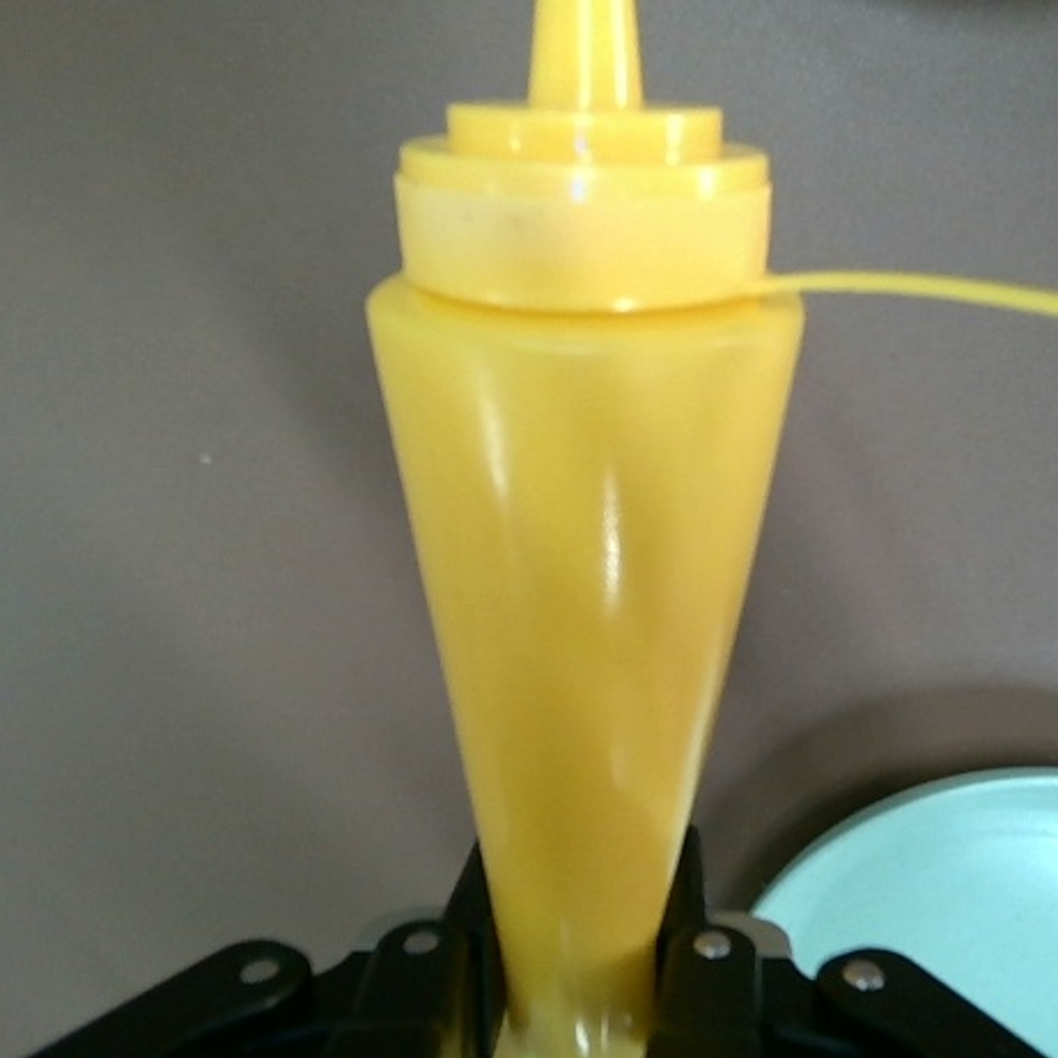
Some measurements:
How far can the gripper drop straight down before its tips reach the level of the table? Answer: about 12.1 centimeters
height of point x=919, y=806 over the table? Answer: about 1.5 centimeters
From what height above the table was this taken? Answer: about 25.4 centimeters
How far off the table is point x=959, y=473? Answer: about 0.0 centimeters
